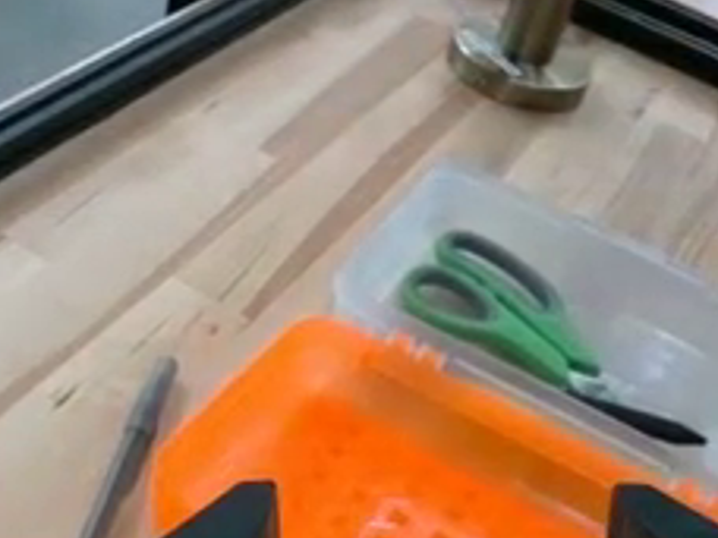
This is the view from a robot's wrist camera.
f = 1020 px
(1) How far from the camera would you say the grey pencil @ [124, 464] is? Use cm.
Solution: 37.3 cm
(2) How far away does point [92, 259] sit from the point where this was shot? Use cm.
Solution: 46.0 cm
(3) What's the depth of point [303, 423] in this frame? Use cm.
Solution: 40.5 cm
